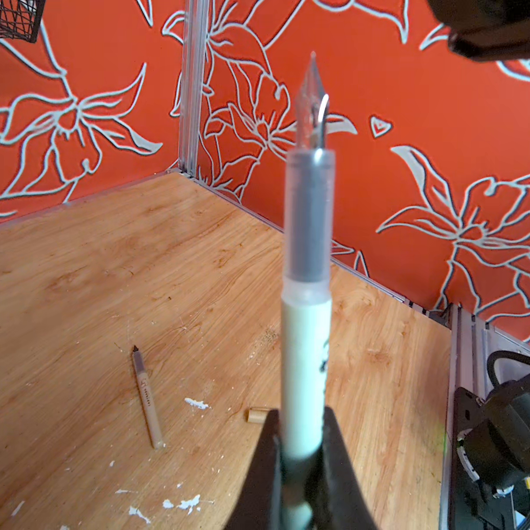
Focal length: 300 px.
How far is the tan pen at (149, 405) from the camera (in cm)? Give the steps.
True size ~ 11.8 cm
Endpoints: (135, 346), (159, 448)
Size in pixels = sqrt((159 - 135)**2 + (448 - 346)**2) = 105 px
Depth = focal length * true size / size in pixels = 300 * 11.8 / 105 = 33.7 cm
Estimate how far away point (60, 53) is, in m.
0.462
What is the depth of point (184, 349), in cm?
39.7
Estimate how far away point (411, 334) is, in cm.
53.8
